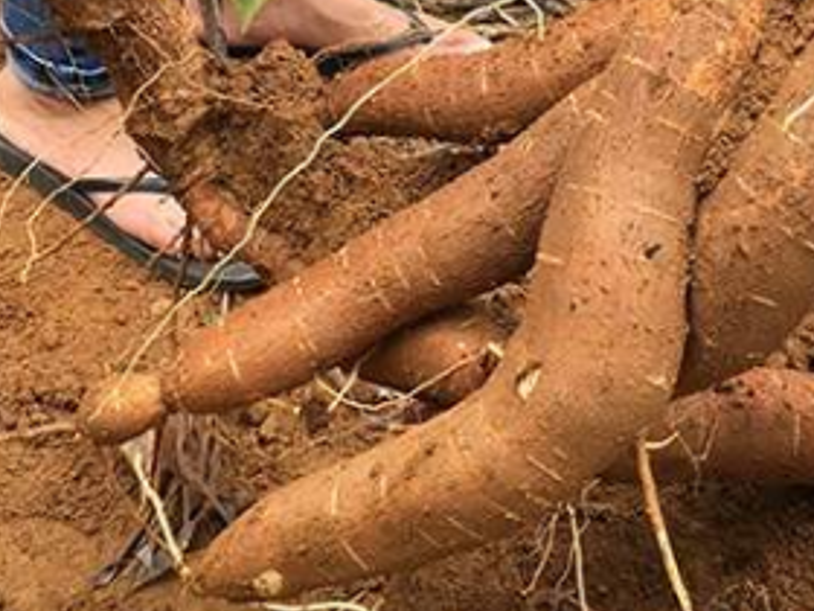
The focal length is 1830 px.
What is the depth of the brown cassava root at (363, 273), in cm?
120.9
